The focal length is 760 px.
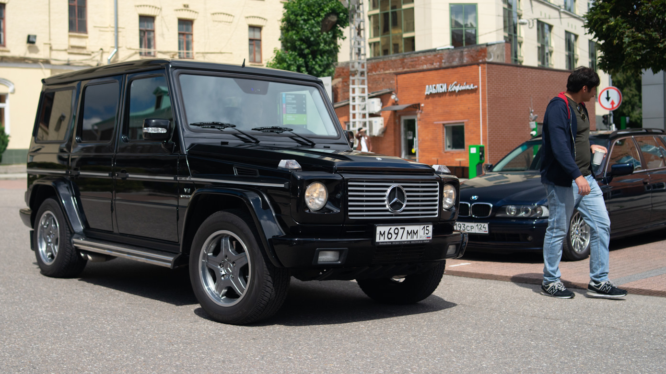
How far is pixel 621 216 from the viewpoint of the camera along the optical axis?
961 centimetres

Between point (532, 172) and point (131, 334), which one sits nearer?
point (131, 334)

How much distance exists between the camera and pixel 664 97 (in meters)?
24.3

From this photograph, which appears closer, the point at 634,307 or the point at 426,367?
the point at 426,367

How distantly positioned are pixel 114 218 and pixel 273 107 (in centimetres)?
177

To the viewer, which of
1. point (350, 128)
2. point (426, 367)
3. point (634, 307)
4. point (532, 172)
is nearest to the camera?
point (426, 367)

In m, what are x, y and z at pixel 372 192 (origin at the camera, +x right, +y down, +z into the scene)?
(0.28, 0.04, 5.46)

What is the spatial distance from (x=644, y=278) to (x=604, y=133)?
3017mm

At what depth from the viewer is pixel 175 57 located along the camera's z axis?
42.2 meters

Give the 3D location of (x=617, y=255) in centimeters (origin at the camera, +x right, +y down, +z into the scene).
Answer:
(345, 84, 950)

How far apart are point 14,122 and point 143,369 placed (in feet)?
118

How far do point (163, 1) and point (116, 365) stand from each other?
39.0 metres

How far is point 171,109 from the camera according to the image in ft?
20.8

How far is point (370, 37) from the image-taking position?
53.8 m

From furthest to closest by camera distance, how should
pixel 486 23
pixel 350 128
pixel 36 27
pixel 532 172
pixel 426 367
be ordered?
pixel 486 23, pixel 36 27, pixel 350 128, pixel 532 172, pixel 426 367

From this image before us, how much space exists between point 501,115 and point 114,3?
2067cm

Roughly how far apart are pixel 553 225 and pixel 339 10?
37991mm

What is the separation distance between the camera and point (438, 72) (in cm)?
3375

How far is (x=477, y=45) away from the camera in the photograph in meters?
36.4

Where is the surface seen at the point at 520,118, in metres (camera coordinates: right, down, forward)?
(7.97, -2.92, 33.09)

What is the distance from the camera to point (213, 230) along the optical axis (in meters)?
5.63

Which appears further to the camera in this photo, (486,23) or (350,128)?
(486,23)

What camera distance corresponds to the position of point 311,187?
5.20 m
